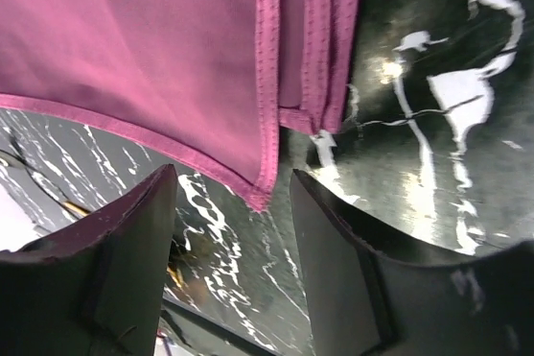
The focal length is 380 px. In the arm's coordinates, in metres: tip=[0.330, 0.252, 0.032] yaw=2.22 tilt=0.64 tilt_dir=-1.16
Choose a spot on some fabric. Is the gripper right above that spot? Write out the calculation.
Fabric: at (132, 17)
Going straight down, the gripper lands at: (252, 154)
Offset right in the picture ≈ -0.059 m
Offset up in the picture ≈ 0.047 m
Picture right, in the arm's axes = (cos(yaw), sin(yaw)) = (cos(2.22), sin(2.22)) = (-0.605, 0.797)
Picture up, in the arm's axes = (-sin(yaw), cos(yaw)) = (-0.797, -0.605)
Move = offset right × picture right + offset up × picture up = -0.059 × (-0.605, 0.797) + 0.047 × (-0.797, -0.605) = (-0.002, -0.075) m
Target = tip + move = (0.330, 0.252) + (-0.002, -0.075) = (0.328, 0.177) m
Length of the move = √((-0.002)² + (-0.075)²) = 0.075 m
Lined up (within 0.02 m)? 0.075 ≥ 0.02, so no
